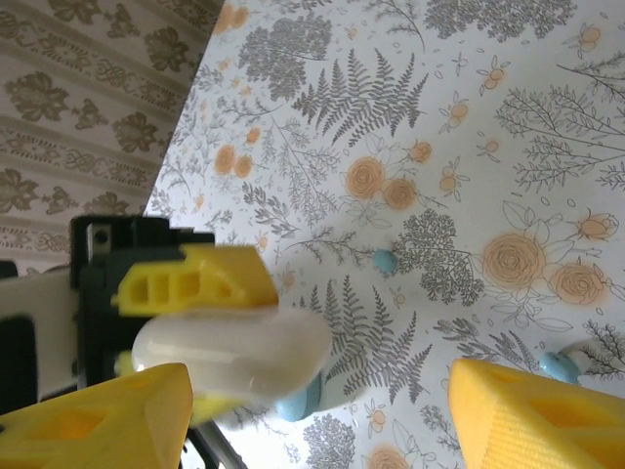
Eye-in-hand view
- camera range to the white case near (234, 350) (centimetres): 11
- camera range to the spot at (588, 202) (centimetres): 25
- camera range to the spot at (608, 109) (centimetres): 25
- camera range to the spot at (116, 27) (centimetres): 55
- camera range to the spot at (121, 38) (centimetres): 55
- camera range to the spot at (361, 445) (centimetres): 32
